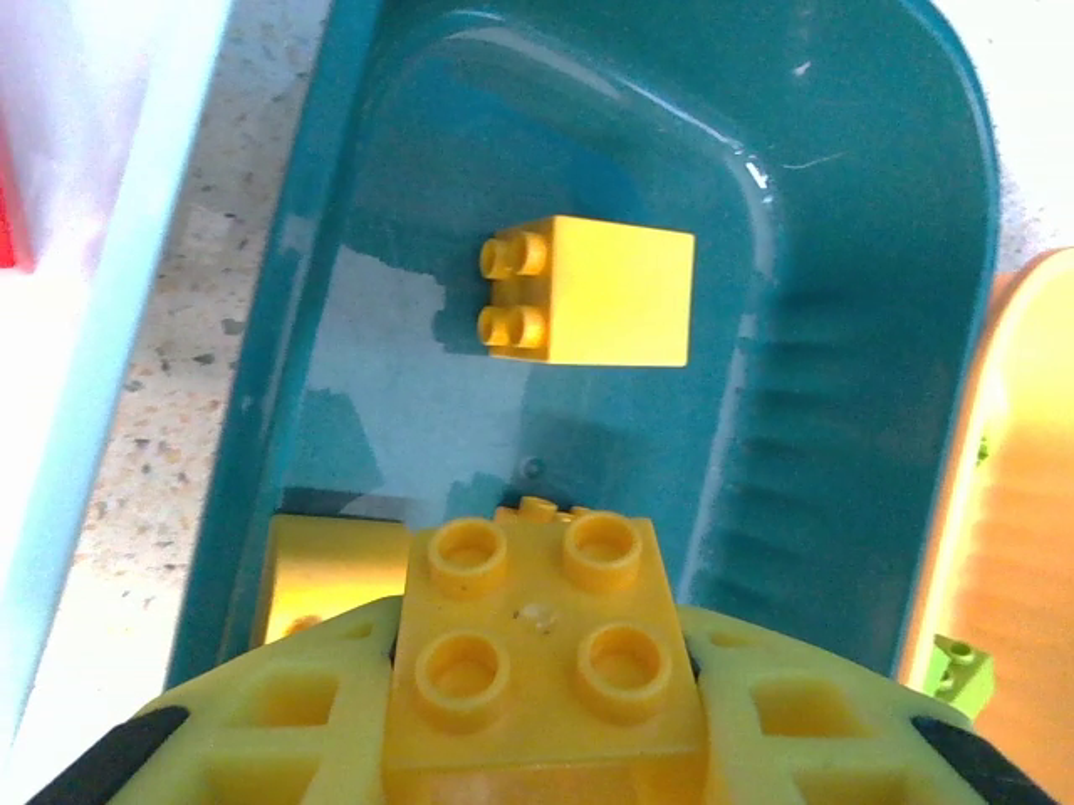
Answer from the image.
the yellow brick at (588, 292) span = 48 millimetres
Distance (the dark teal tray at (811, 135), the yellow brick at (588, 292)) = 90 millimetres
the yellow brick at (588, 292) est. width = 31 millimetres
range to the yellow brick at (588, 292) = 144 millimetres
